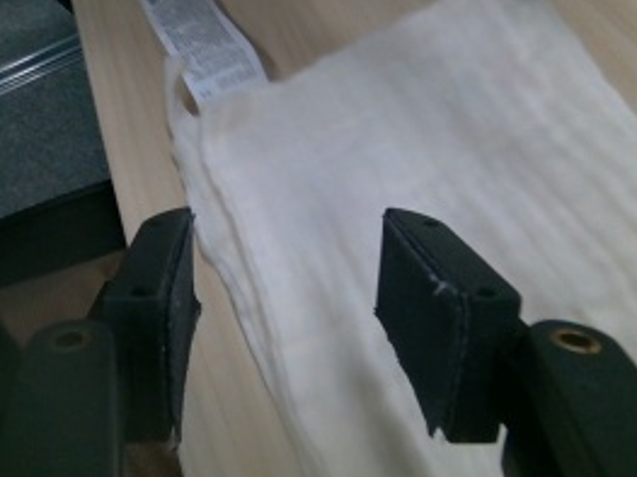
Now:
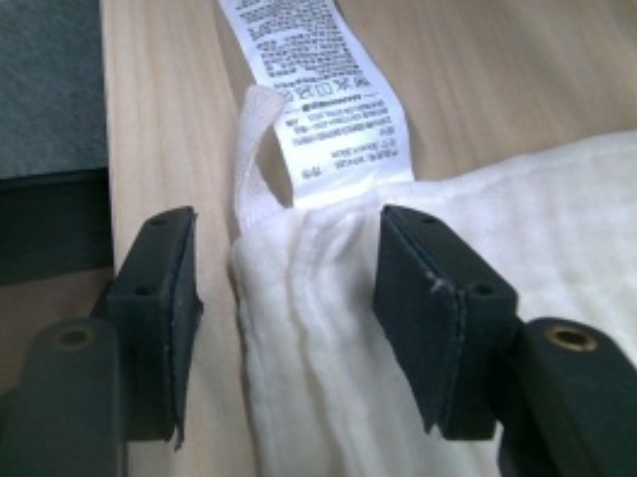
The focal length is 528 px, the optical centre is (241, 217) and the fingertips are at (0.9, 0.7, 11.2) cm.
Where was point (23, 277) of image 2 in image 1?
[71, 267]
